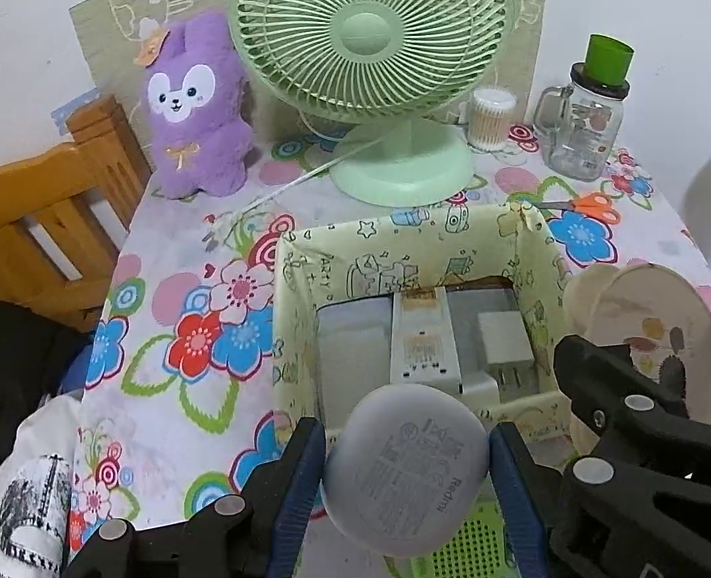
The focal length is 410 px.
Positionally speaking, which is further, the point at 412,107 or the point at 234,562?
the point at 412,107

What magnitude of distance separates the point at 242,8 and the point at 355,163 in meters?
0.235

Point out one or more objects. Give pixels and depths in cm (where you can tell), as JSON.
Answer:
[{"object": "green desk fan", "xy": [373, 39], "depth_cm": 25.1}, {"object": "yellow patterned box", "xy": [413, 238], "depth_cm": 29.8}, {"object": "purple plush", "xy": [194, 105], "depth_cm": 40.2}, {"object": "wooden chair", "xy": [1, 245]}]

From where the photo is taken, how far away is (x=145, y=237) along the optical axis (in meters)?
0.457

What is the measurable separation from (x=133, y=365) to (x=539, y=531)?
1.268 feet

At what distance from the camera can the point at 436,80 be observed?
285 mm

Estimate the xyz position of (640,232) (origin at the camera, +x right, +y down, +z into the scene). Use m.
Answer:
(0.332, -0.075, 0.395)

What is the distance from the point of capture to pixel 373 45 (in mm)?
256

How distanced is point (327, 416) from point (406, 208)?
0.252 m

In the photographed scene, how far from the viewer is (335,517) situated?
0.102m

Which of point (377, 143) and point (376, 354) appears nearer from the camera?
point (376, 354)

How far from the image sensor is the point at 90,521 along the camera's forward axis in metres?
0.261

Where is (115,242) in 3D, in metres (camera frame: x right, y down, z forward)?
(-0.437, -0.092, 0.646)

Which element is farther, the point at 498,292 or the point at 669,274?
the point at 498,292

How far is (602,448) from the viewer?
6.8cm

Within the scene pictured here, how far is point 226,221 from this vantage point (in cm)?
44.6

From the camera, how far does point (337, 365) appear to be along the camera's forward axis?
292 mm

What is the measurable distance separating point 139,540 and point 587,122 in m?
0.509
